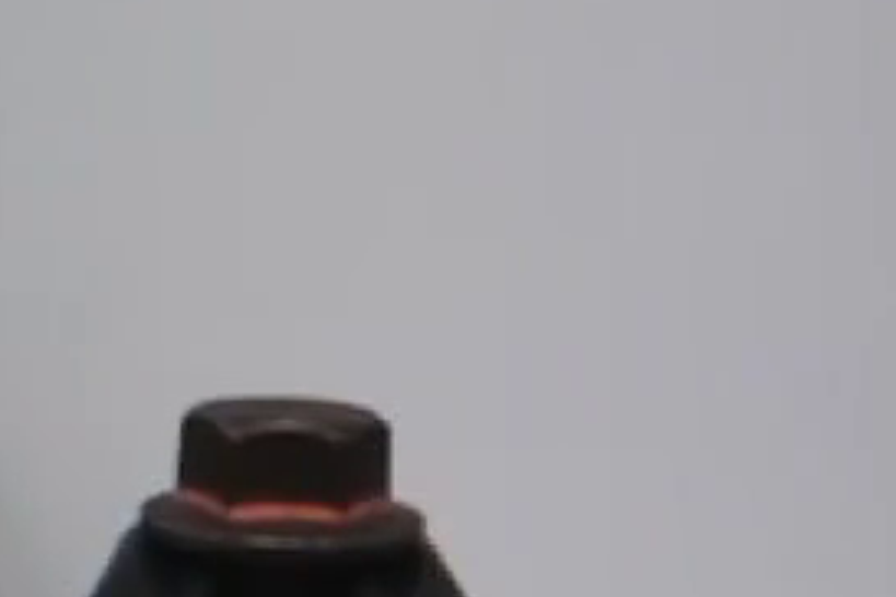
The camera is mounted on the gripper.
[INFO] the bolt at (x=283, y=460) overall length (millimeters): 15
